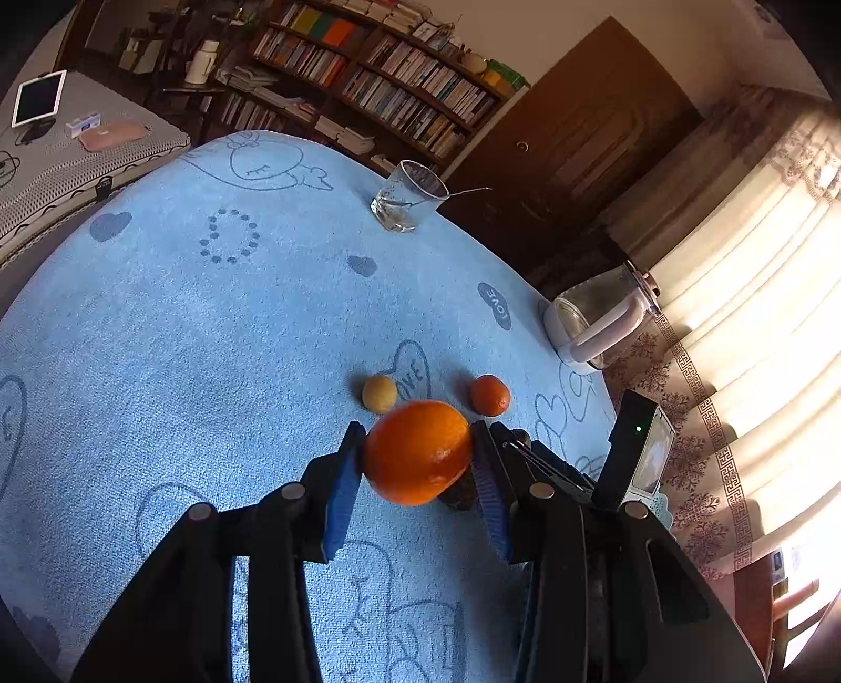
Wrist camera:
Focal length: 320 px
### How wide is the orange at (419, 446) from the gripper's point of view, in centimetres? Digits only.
4.0

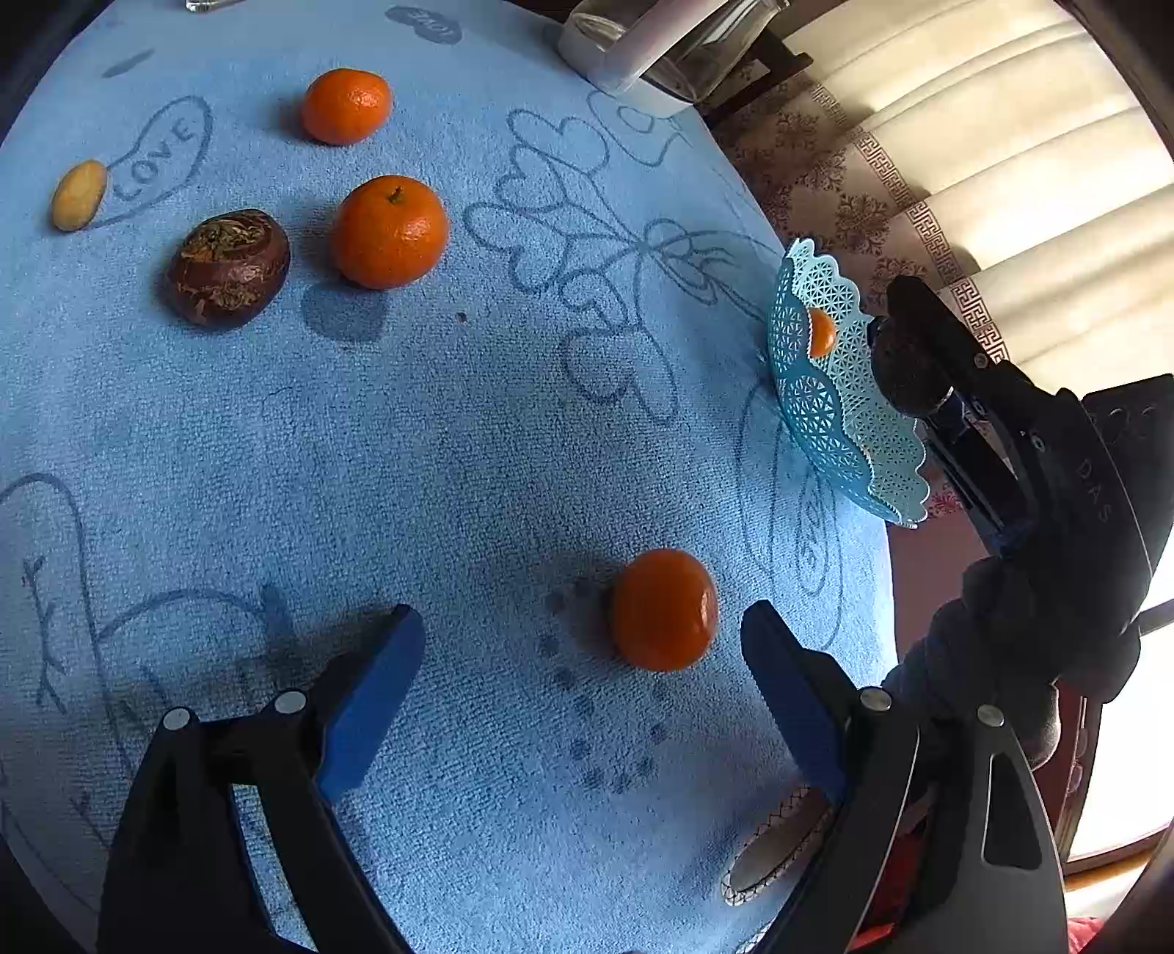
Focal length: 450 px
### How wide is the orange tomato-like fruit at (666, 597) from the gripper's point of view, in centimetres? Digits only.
3.5

